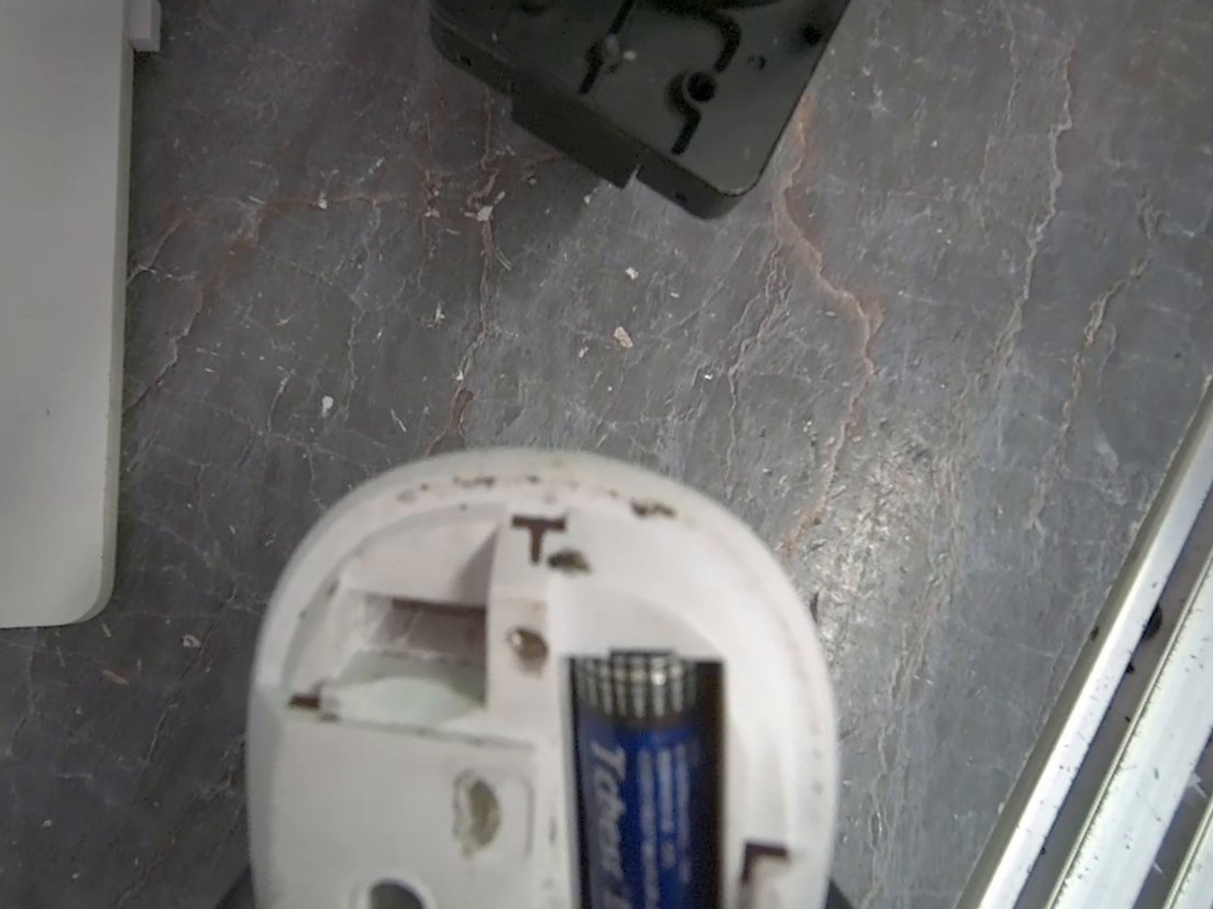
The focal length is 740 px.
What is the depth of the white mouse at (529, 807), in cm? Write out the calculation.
True size ~ 5.8 cm
Endpoints: (247, 807), (837, 807)
Apparent size = 837 - 247 = 590 px
Depth = focal length * true size / apparent size = 740 * 5.8 / 590 = 7.3 cm
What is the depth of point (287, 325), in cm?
21.2
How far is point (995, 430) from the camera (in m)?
0.221
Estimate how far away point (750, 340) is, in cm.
22.0
